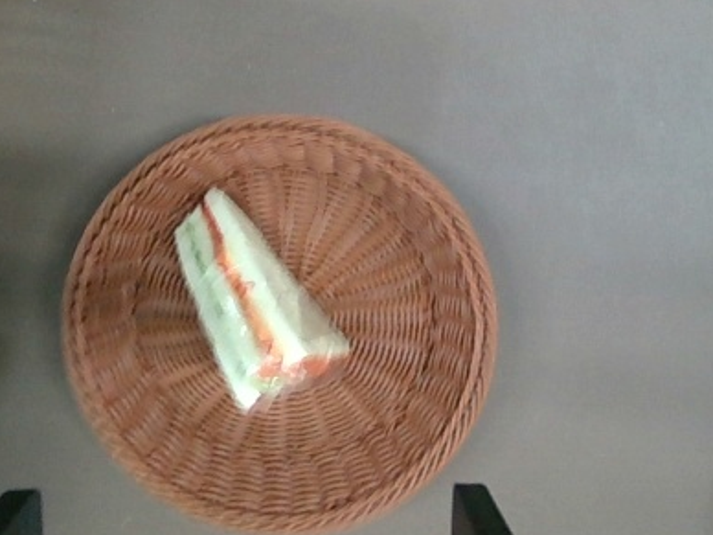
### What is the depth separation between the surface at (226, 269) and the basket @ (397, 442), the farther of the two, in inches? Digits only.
3.1

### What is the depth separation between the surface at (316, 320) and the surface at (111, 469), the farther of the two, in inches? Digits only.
2.9

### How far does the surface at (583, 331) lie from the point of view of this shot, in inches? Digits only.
21.5

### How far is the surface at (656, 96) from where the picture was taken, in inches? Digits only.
20.3

